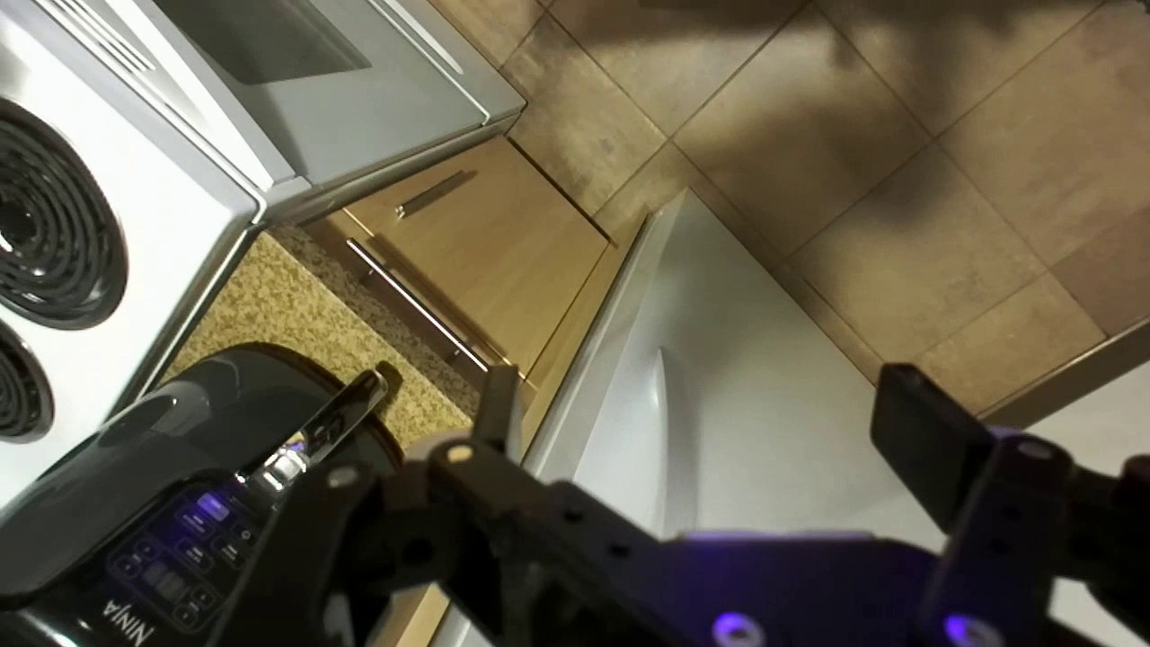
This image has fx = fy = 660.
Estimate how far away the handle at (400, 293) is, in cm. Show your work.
True size ≈ 20.0 cm
Endpoints: (345, 241), (477, 366)
Apparent size = √((477 − 345)² + (366 − 241)²) = 182 px
Depth = focal length × true size ÷ apparent size = 660 × 20.0 ÷ 182 = 72.5 cm
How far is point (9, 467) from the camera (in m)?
0.801
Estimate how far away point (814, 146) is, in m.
1.267
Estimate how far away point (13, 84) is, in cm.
58.3
